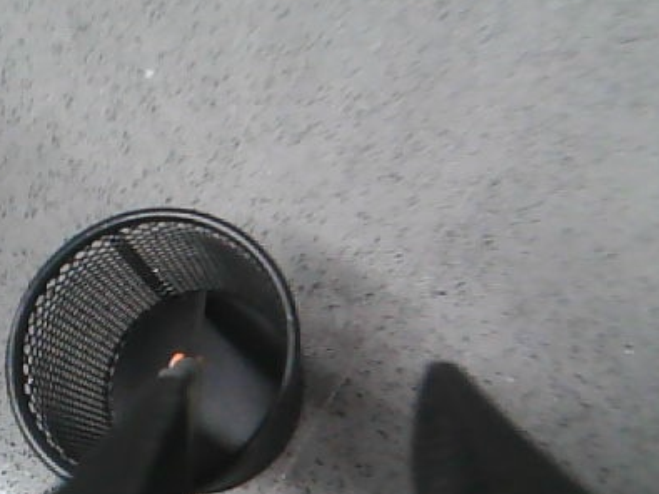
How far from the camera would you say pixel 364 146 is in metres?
0.366

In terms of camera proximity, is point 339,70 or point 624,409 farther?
point 339,70

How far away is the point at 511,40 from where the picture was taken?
0.380m

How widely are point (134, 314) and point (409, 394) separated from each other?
0.381 feet

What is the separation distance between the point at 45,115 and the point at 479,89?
0.200 metres

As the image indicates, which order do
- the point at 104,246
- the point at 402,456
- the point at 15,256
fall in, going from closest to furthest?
the point at 104,246 < the point at 402,456 < the point at 15,256

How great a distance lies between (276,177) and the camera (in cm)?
36.2

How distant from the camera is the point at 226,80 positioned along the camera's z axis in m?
0.377

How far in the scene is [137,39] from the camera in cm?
38.4

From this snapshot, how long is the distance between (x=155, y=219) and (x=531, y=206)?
0.175 m

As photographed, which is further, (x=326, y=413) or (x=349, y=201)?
(x=349, y=201)

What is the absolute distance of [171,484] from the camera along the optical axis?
0.095 meters

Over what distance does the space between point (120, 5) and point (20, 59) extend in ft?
0.176

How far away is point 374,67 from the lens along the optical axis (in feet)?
1.238

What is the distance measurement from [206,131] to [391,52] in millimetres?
94

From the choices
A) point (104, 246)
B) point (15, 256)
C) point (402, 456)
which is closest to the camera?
point (104, 246)

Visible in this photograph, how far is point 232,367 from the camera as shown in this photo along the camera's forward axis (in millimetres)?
332

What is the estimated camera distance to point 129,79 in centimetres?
37.8

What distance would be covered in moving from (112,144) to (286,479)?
166mm

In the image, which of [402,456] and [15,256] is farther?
[15,256]

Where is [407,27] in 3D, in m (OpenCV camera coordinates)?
(0.037, -0.104, 0.383)

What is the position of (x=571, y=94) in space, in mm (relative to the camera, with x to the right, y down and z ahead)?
(109, -69, 372)

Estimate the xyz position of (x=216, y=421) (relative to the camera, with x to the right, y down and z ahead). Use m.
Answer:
(-0.045, 0.069, 0.326)
